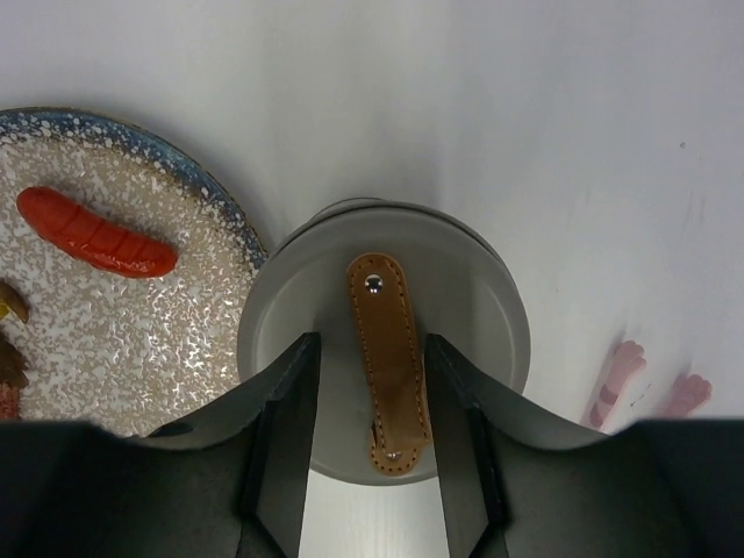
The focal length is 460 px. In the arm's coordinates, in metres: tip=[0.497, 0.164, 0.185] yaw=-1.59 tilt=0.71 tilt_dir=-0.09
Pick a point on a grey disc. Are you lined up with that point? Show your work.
Grey disc: pixel (466, 301)
Where the gripper would land if it went straight down: (371, 343)
Gap right in the image: about 0.033 m
Gap up in the image: about 0.012 m
Image right, in the arm's axes = (cos(yaw), sin(yaw)) = (cos(-1.59), sin(-1.59)) = (-0.019, -1.000)
Image up, in the arm's axes = (-sin(yaw), cos(yaw)) = (1.000, -0.019)
Move = gap right * image right + gap up * image up = 0.033 * (-0.019, -1.000) + 0.012 * (1.000, -0.019) = (0.011, -0.033) m
New position = tip + move = (0.497, 0.164) + (0.011, -0.033) = (0.508, 0.131) m
Distance to move = sqrt(0.011^2 + (-0.033)^2) = 0.035 m
Lined up (within 0.02 m)? 0.035 >= 0.02, so no
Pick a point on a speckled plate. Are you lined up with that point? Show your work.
Speckled plate: pixel (124, 353)
Where the gripper would land if it went straight down: (371, 343)
Gap right in the image: about -0.163 m
Gap up in the image: about -0.053 m
Image right, in the arm's axes = (cos(yaw), sin(yaw)) = (cos(-1.59), sin(-1.59)) = (-0.019, -1.000)
Image up, in the arm's axes = (-sin(yaw), cos(yaw)) = (1.000, -0.019)
Move = gap right * image right + gap up * image up = -0.163 * (-0.019, -1.000) + (-0.053) * (1.000, -0.019) = (-0.050, 0.164) m
New position = tip + move = (0.497, 0.164) + (-0.050, 0.164) = (0.447, 0.328) m
Distance to move = sqrt((-0.050)^2 + 0.164^2) = 0.171 m
Lined up (within 0.02 m)? 0.171 >= 0.02, so no
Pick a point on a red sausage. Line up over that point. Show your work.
Red sausage: pixel (91, 238)
Where the gripper would land if it went straight down: (371, 343)
Gap right in the image: about -0.160 m
Gap up in the image: about 0.028 m
Image right, in the arm's axes = (cos(yaw), sin(yaw)) = (cos(-1.59), sin(-1.59)) = (-0.019, -1.000)
Image up, in the arm's axes = (-sin(yaw), cos(yaw)) = (1.000, -0.019)
Move = gap right * image right + gap up * image up = -0.160 * (-0.019, -1.000) + 0.028 * (1.000, -0.019) = (0.031, 0.159) m
New position = tip + move = (0.497, 0.164) + (0.031, 0.159) = (0.528, 0.323) m
Distance to move = sqrt(0.031^2 + 0.159^2) = 0.162 m
Lined up before moving (within 0.02 m)? 0.162 >= 0.02, so no
